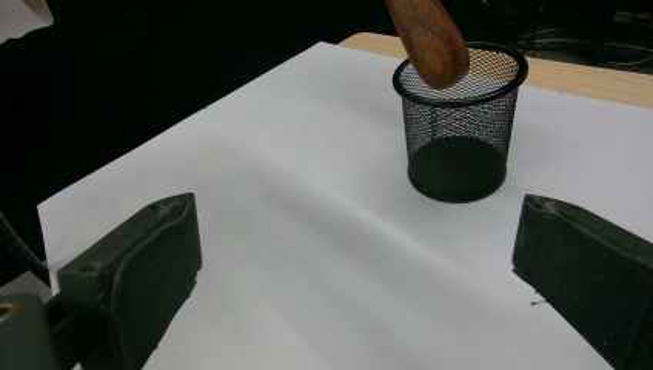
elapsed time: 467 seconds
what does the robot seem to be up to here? it's hard to say for sure, but it may be putting something into the holder or taking it out.
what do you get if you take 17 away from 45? 45 minus 17 is 28.
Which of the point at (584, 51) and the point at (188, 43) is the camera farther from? point at (584, 51)
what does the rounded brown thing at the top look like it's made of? wood, by the look of it
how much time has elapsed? 467 seconds
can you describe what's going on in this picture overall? a black mesh holder stands on a big white sheet laid over a light wooden table, with a rounded brown object hanging over it. two dark gripper fingers poke in from the left and right sides. the background is mostly black, with some cables at the top right.
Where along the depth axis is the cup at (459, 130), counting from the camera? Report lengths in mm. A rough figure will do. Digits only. 227
